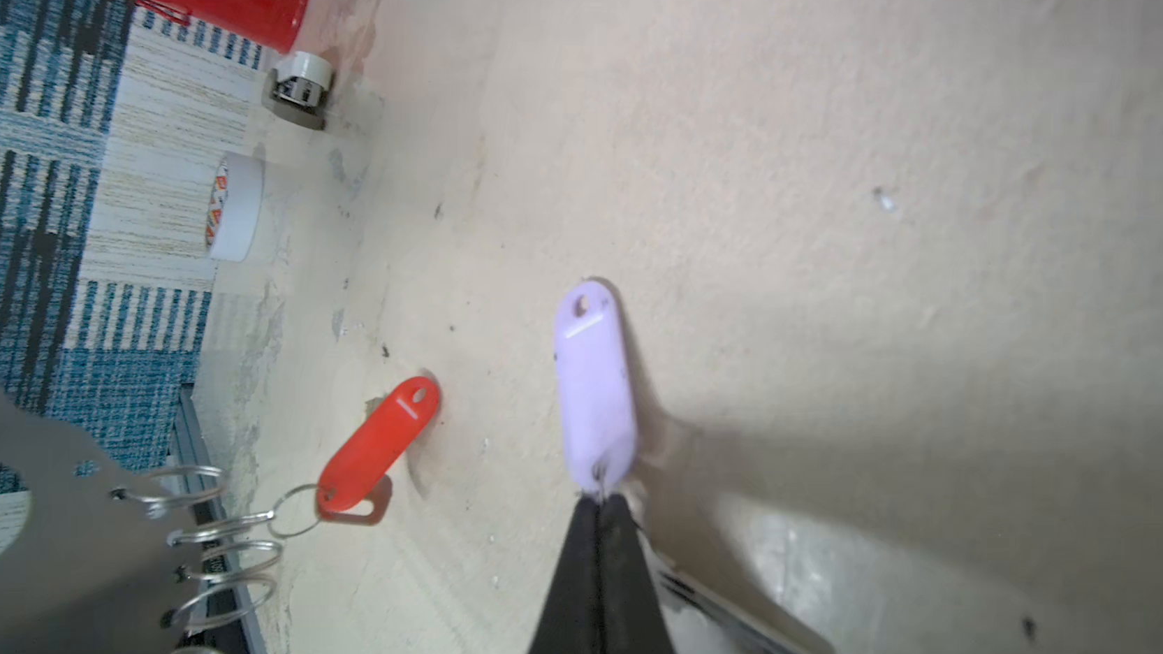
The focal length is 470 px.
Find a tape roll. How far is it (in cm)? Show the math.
Location: (235, 209)
Opposite edges: (225, 259), (243, 155)
Apparent span = √((243 − 225)² + (259 − 155)²) = 106 px
Physical span ≈ 8.8 cm
Depth = focal length × physical span ÷ apparent span = 470 × 8.8 ÷ 106 = 39.0 cm
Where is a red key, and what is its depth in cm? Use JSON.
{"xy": [378, 444], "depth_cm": 16.5}
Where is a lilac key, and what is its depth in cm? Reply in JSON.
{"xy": [594, 381], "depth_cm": 11.9}
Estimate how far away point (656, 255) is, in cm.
11.7
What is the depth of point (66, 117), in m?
0.465
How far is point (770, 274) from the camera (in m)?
0.097
